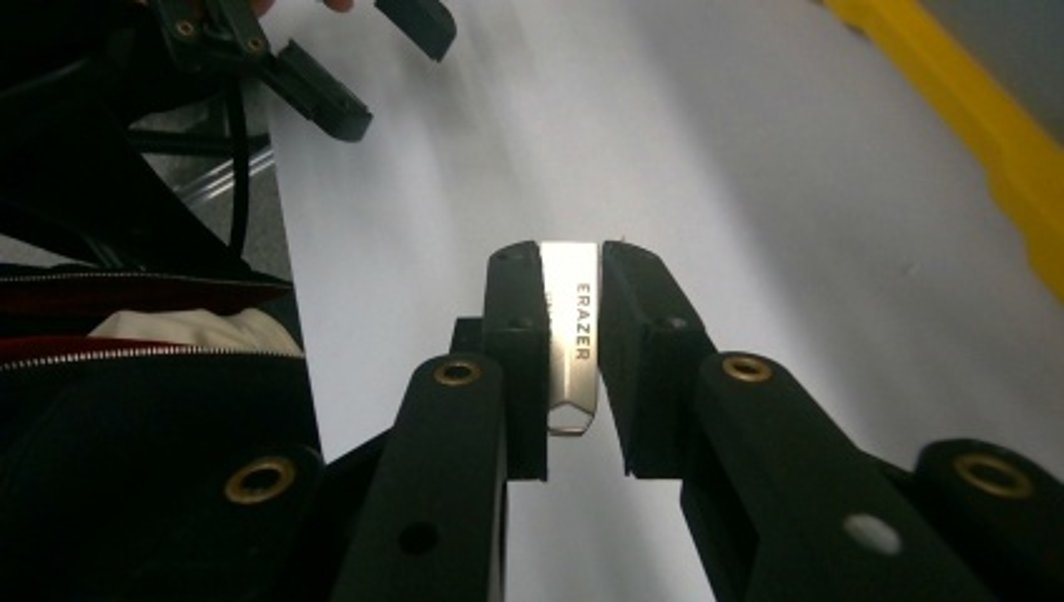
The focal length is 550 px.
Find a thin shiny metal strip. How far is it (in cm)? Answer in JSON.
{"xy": [570, 257], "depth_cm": 10.7}
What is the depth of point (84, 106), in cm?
28.6
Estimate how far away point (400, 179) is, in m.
0.284
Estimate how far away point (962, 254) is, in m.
0.188
